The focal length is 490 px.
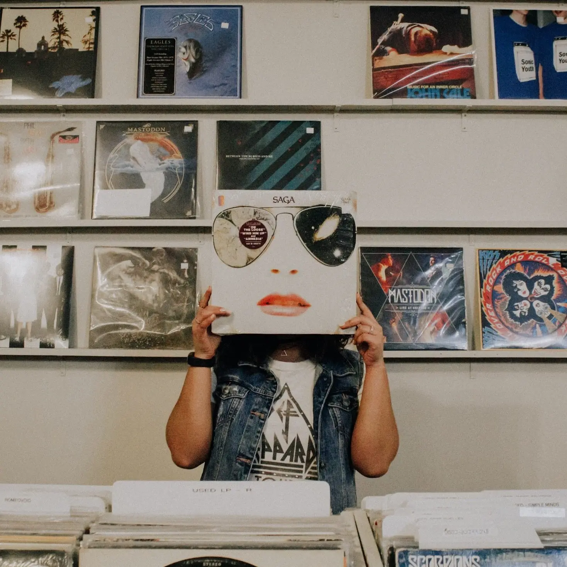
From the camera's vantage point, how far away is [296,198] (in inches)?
42.1

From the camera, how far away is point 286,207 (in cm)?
107

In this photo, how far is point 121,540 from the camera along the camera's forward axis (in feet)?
1.67

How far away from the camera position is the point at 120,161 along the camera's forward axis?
182 centimetres

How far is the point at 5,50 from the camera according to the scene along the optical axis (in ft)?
6.15

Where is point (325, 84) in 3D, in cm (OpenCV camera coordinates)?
(16, -76, 187)

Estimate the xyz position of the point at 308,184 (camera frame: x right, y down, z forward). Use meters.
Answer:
(0.09, -0.36, 1.78)

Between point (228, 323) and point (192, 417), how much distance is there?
0.23 metres

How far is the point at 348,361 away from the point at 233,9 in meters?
1.44

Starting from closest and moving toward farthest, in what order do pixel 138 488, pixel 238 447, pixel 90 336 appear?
pixel 138 488 < pixel 238 447 < pixel 90 336

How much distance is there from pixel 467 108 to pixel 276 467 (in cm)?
145

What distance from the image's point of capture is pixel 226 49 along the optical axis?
1854mm

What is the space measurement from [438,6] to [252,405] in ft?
5.42

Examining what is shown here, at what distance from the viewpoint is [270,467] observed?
1.10 metres

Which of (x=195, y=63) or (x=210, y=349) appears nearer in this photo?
(x=210, y=349)

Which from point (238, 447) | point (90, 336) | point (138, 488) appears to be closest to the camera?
point (138, 488)

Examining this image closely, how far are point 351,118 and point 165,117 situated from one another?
27.4 inches

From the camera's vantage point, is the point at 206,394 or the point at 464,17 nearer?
the point at 206,394

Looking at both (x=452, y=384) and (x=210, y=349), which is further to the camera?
(x=452, y=384)

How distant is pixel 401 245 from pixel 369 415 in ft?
2.82

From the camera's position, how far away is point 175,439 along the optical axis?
1.11m

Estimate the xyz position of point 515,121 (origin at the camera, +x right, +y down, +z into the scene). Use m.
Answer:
(0.87, -0.61, 1.84)

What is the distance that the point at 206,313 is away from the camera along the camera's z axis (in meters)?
1.07
